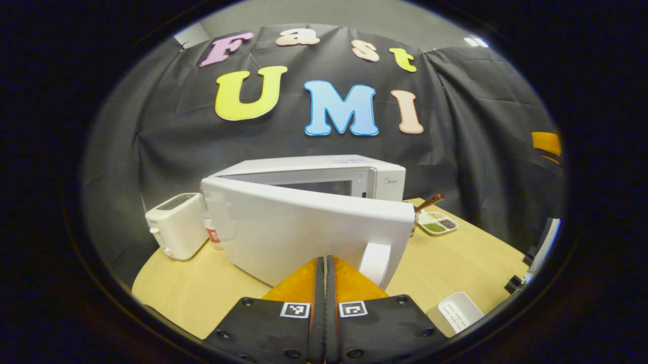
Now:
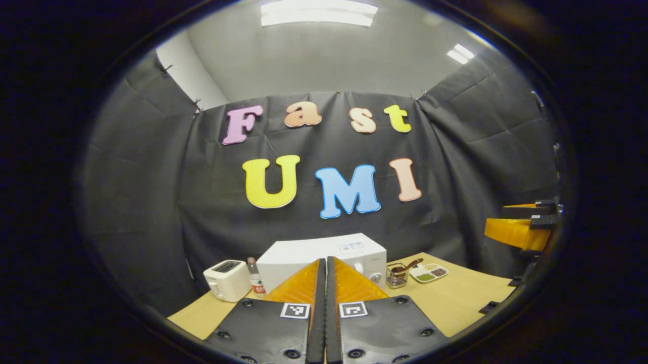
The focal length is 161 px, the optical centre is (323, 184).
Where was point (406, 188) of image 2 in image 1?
[407, 119]
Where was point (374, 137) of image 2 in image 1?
[377, 66]
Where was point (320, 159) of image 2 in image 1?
[312, 73]
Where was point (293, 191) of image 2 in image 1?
[273, 100]
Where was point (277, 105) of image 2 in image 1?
[270, 32]
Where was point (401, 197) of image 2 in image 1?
[401, 127]
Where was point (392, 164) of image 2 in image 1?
[393, 92]
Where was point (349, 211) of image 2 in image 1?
[341, 130]
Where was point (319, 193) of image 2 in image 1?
[306, 106]
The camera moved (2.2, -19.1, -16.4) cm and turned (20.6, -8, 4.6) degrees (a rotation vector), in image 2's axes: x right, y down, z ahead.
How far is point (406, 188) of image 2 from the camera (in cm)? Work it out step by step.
Match in image 1: (407, 119)
Lens distortion: too large to triangulate
Estimated depth ≈ 93.7 cm
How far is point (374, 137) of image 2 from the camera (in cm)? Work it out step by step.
Match in image 1: (377, 66)
Lens distortion: too large to triangulate
Estimated depth ≈ 103.1 cm
